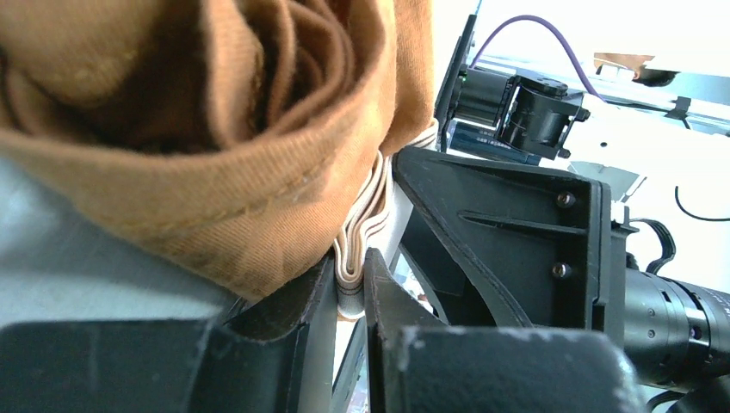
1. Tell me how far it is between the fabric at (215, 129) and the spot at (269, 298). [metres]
0.042
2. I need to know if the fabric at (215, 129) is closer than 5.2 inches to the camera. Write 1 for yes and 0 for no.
1
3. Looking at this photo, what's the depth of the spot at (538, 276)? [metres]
0.149
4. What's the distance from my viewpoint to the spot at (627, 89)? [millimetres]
754
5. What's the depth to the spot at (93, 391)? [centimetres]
3.0
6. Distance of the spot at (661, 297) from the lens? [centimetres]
16.8
